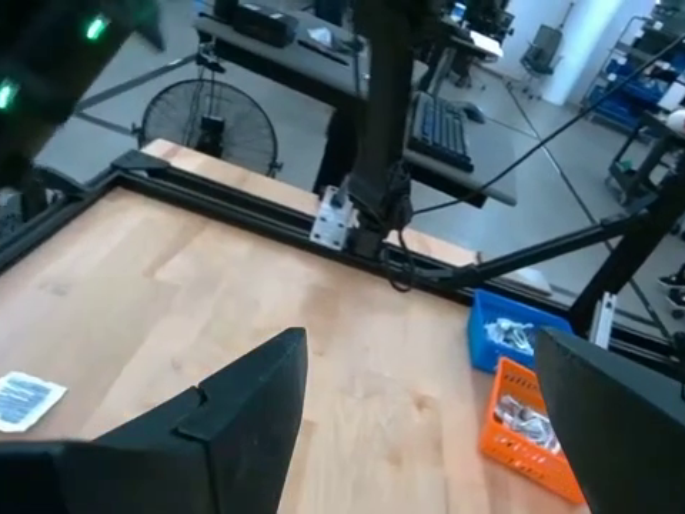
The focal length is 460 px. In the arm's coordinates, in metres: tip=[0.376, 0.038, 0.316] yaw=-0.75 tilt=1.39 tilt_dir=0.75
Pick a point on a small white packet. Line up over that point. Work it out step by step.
Small white packet: at (19, 399)
Spot straight below the gripper: below the image
Gap right in the image ≈ -0.212 m
Gap up in the image ≈ 0.175 m
Image right, in the arm's axes = (cos(yaw), sin(yaw)) = (cos(-0.75), sin(-0.75)) = (0.732, -0.682)
Image up, in the arm's axes = (-sin(yaw), cos(yaw)) = (0.682, 0.732)
Move = gap right × image right + gap up × image up = -0.212 × (0.732, -0.682) + 0.175 × (0.682, 0.732) = (-0.036, 0.273) m
New position = tip + move = (0.376, 0.038) + (-0.036, 0.273) = (0.340, 0.311) m
Distance to move = √((-0.036)² + 0.273²) = 0.275 m
Lined up before moving (within 0.02 m)? 0.275 ≥ 0.02, so no
